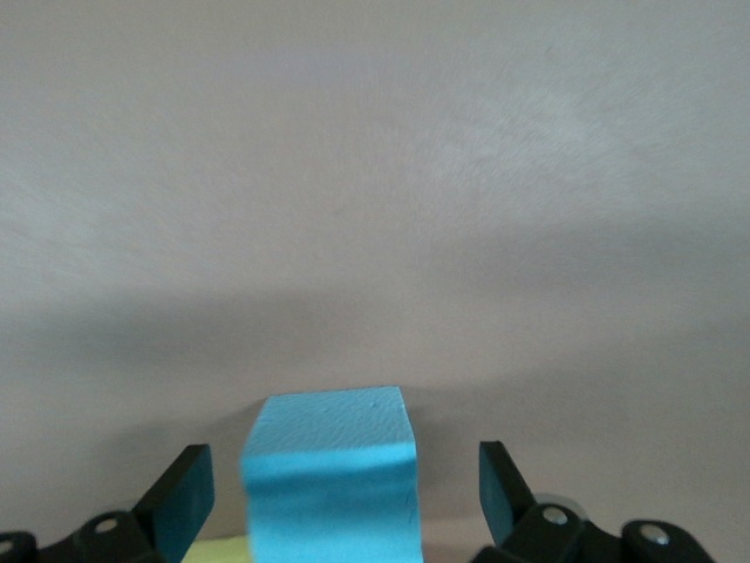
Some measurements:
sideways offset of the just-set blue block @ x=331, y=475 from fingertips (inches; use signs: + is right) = -0.2
